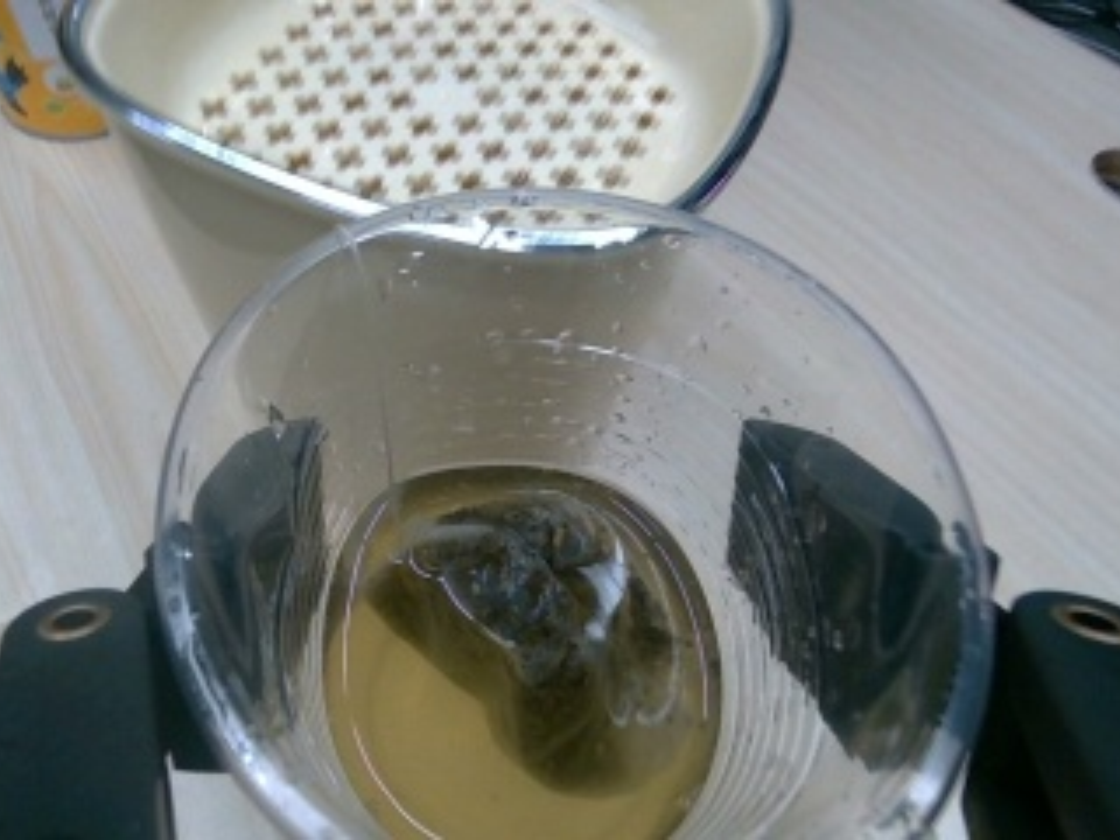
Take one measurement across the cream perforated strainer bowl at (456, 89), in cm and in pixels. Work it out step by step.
Real span ≈ 11.5 cm
Opposite edges: (138, 164), (736, 164)
Span in pixels = 736 − 138 = 598 px
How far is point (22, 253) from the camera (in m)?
0.29
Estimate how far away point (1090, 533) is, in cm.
25.5
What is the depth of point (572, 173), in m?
0.18
